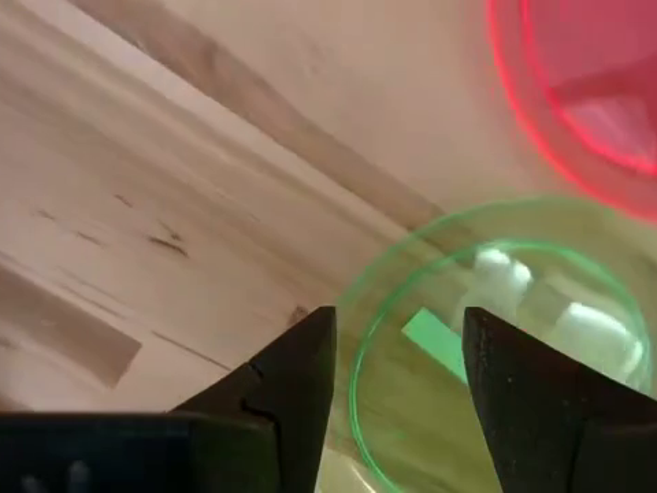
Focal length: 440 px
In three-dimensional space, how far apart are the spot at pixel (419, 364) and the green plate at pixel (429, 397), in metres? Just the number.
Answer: 0.015
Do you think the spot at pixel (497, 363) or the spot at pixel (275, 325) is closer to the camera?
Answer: spot at pixel (497, 363)
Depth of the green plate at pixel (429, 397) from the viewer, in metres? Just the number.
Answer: 0.170
